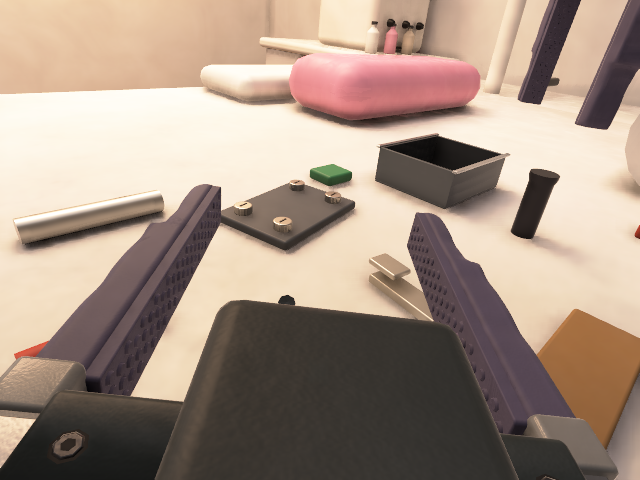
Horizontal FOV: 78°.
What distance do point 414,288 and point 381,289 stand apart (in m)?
0.026

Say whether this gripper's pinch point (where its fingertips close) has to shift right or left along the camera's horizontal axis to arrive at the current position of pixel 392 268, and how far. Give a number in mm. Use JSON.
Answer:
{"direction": "right", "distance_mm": 58}

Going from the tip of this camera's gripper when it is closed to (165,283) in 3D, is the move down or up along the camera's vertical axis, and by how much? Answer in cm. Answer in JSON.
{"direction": "down", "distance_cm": 2.1}

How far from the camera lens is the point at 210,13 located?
2.679 meters

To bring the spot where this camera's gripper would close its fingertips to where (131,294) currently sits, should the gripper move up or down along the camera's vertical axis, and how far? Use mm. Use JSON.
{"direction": "down", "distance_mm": 23}

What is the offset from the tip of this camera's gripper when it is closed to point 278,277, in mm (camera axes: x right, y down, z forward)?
(-33, 40, 154)

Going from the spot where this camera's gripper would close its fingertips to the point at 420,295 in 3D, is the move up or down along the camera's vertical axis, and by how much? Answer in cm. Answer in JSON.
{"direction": "down", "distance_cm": 5.2}

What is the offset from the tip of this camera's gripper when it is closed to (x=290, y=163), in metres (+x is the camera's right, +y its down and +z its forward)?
(-0.042, -0.101, 0.407)

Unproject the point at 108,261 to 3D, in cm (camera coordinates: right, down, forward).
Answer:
(-17.1, 1.7, 32.1)

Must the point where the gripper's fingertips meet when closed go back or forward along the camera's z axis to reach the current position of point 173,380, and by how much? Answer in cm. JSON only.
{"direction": "forward", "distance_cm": 5.7}

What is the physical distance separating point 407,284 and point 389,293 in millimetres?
18

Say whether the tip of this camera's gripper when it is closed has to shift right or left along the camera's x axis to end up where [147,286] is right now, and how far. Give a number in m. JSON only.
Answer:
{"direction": "left", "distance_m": 0.043}

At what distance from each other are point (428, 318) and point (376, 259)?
64 millimetres

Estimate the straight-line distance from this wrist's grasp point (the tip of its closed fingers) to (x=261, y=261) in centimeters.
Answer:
18.2

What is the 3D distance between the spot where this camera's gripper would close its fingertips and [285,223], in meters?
0.202

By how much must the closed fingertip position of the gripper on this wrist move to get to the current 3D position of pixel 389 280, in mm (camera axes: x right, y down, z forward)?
(57, 42, 150)

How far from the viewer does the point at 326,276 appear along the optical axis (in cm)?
33.0

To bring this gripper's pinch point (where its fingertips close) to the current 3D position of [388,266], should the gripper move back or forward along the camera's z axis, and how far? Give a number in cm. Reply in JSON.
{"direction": "forward", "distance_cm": 14.5}

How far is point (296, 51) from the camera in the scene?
6.717 feet

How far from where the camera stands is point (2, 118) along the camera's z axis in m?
0.642
